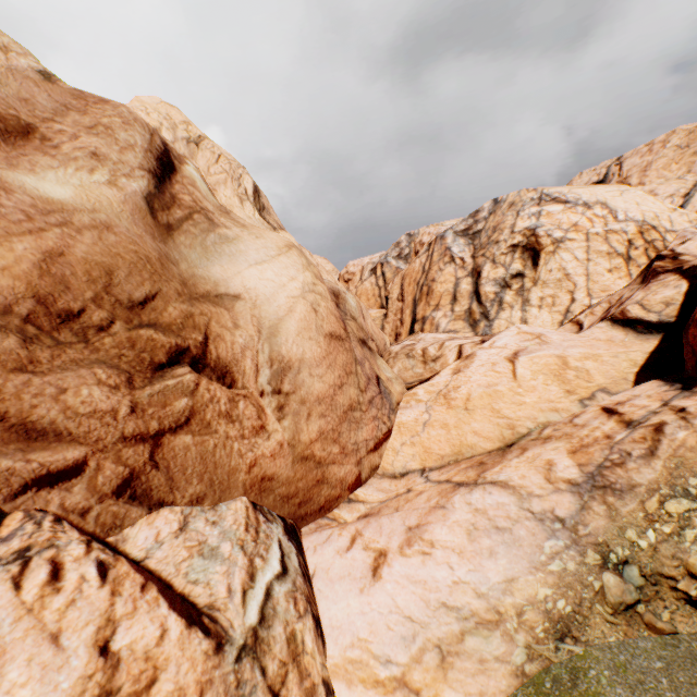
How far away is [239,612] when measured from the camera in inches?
197

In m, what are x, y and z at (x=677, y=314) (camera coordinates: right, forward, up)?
(9.66, 10.22, 1.01)

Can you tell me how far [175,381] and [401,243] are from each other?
41238 mm

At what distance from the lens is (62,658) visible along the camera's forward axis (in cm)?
361

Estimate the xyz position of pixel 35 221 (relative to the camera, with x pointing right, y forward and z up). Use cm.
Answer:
(-491, 546, 199)

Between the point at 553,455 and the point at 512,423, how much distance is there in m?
2.45

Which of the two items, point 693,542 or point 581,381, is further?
point 581,381

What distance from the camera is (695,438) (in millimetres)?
6211

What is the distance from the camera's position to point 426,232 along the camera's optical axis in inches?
1463

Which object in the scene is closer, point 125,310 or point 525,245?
point 125,310

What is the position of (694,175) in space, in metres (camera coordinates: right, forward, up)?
(33.30, 33.56, 16.62)

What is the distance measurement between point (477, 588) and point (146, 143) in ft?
36.1

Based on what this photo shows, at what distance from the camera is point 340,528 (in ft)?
26.4

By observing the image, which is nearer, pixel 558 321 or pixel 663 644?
pixel 663 644

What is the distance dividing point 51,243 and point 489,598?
9198mm

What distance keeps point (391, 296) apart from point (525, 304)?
1525 centimetres

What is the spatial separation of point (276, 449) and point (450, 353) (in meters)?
8.37

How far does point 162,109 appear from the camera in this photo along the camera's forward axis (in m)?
15.3

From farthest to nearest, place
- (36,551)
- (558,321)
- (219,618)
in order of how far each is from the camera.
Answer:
(558,321), (219,618), (36,551)

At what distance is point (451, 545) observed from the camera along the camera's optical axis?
273 inches

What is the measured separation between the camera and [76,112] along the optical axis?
22.1 ft

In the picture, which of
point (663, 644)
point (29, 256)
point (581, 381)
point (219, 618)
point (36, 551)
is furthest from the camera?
point (581, 381)

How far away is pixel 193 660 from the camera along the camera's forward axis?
4.20 m
